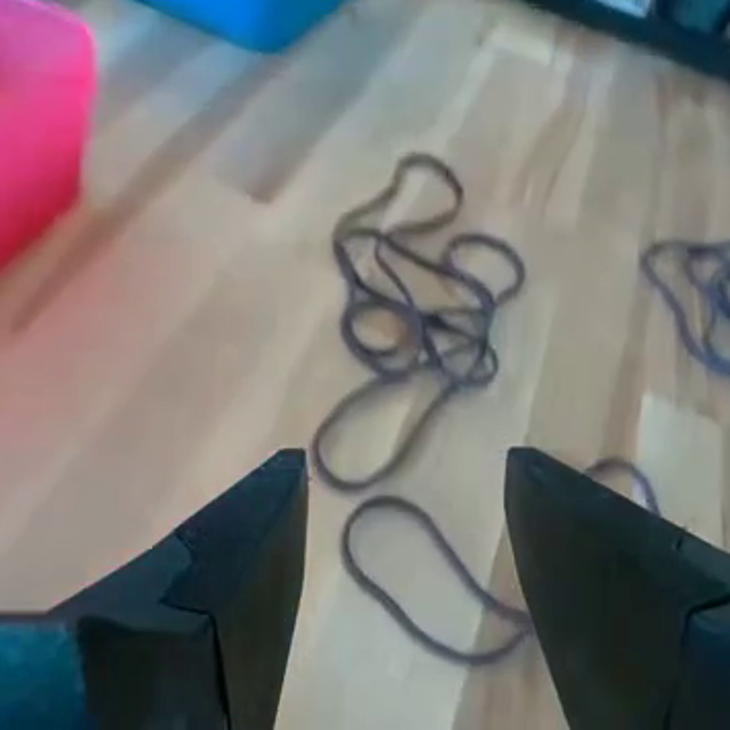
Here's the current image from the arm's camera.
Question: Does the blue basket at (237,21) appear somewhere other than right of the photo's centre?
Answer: yes

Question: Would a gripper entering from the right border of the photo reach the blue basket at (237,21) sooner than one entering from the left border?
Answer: no

